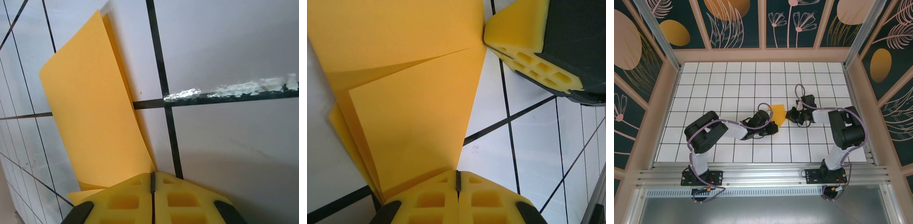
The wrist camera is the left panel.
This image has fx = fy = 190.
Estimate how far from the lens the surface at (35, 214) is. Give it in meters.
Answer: approx. 0.364 meters
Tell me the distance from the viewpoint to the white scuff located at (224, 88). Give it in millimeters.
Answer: approx. 62 millimeters
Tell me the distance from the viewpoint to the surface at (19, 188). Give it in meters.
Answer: approx. 0.450 meters
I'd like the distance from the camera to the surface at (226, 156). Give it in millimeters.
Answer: approx. 66 millimeters
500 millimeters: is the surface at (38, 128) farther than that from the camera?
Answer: no
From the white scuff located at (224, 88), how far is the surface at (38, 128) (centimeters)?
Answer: approx. 22.6 centimeters
